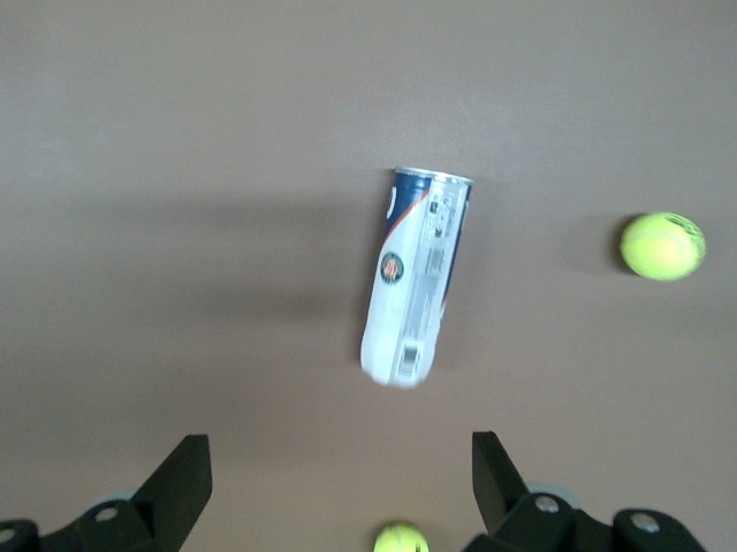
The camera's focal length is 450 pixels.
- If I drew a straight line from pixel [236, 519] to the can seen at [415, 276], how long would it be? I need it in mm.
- 396 mm
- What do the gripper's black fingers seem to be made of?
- black plastic
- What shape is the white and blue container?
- a cylinder
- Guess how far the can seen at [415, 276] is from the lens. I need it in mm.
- 412 mm
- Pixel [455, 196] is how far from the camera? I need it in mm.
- 399 mm
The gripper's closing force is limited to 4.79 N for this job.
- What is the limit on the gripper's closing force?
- The closing force is limited to 4.79 N.
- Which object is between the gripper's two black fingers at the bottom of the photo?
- a tennis ball
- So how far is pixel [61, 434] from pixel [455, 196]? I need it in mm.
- 535 mm
